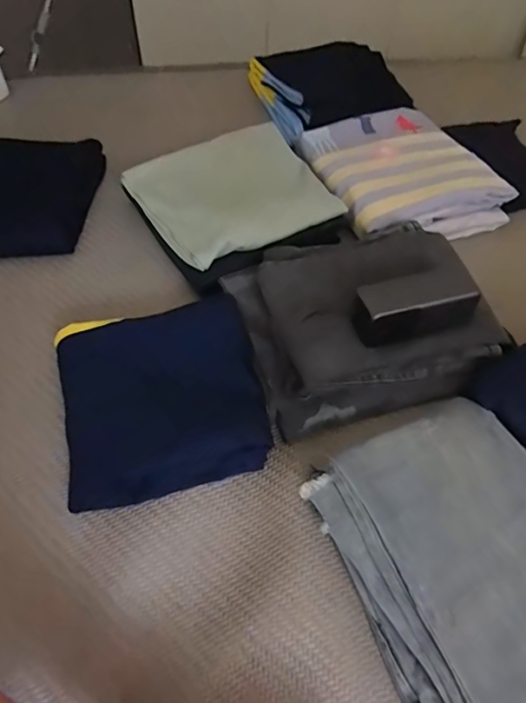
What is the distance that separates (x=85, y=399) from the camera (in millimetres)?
569

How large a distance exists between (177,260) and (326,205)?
23.2 centimetres

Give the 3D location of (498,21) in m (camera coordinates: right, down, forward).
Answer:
(0.774, -1.084, 1.687)

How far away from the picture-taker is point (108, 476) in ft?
1.66

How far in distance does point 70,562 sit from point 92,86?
0.90 meters

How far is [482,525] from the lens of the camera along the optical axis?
0.46m

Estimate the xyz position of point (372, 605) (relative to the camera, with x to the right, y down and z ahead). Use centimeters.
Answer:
(9.4, 21.6, 43.5)

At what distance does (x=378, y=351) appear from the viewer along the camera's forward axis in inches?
22.24

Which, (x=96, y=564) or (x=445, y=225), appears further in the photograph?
(x=445, y=225)

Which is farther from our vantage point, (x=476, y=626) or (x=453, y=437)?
(x=453, y=437)

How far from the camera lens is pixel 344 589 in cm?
45.4

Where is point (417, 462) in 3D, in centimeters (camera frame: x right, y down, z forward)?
(15.0, 10.8, 49.5)

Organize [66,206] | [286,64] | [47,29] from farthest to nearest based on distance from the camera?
[47,29] → [286,64] → [66,206]

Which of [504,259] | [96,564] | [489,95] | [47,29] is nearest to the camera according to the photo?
[96,564]

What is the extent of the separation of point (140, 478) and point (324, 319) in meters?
0.26

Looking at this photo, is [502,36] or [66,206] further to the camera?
[502,36]

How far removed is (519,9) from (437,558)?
1.91 metres

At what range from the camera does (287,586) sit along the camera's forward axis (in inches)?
18.07

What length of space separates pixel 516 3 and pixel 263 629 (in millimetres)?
2002

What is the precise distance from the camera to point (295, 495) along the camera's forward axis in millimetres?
510

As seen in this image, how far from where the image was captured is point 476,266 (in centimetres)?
70.8

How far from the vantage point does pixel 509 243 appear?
2.459ft

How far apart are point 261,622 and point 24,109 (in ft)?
3.37
